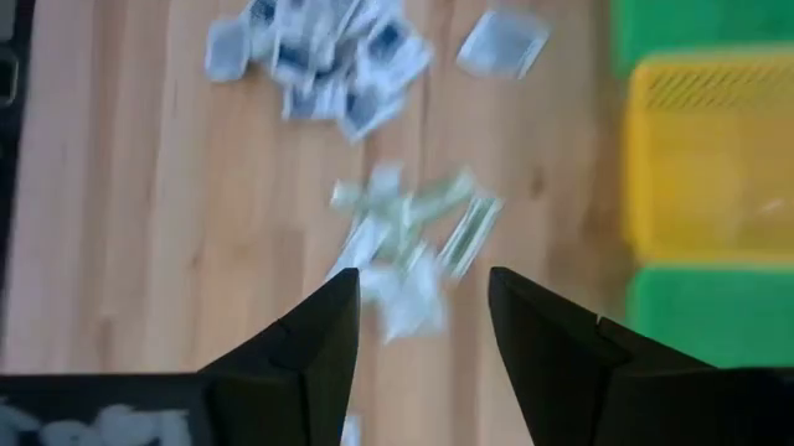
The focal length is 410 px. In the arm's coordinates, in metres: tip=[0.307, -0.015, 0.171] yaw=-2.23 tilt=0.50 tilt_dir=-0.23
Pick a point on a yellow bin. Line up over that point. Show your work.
Yellow bin: at (710, 117)
Spot straight below the gripper: (467, 269)
Offset right in the image ≈ 0.161 m
Offset up in the image ≈ 0.101 m
Image right, in the arm's axes = (cos(yaw), sin(yaw)) = (cos(-2.23), sin(-2.23)) = (-0.612, -0.790)
Image up, in the arm's axes = (-sin(yaw), cos(yaw)) = (0.790, -0.612)
Move = offset right * image right + offset up * image up = 0.161 * (-0.612, -0.790) + 0.101 * (0.790, -0.612) = (-0.019, -0.189) m
New position = tip + move = (0.307, -0.015) + (-0.019, -0.189) = (0.288, -0.204) m
Distance to move = sqrt((-0.019)^2 + (-0.189)^2) = 0.190 m
Lined up before moving (within 0.02 m)? 0.190 >= 0.02, so no
